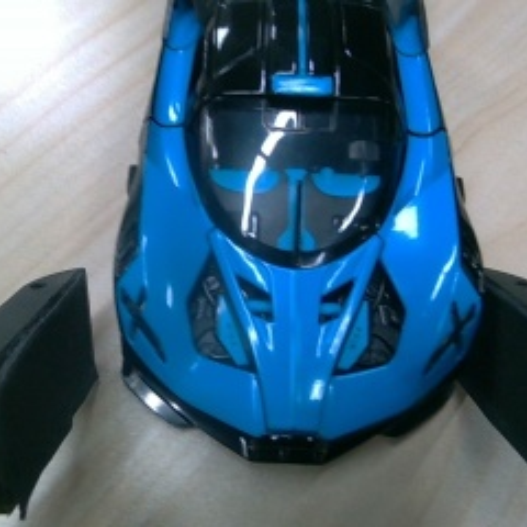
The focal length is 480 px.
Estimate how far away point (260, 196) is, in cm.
8.0
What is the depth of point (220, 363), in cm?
8.1
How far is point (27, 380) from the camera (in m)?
0.068
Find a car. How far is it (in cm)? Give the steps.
Location: (299, 275)
Endpoints: (119, 231), (473, 231)
Apparent size = 473 − 119 = 354 px
Actual size ≈ 5.9 cm
Depth = focal length × actual size / apparent size = 480 × 5.9 / 354 = 8.0 cm
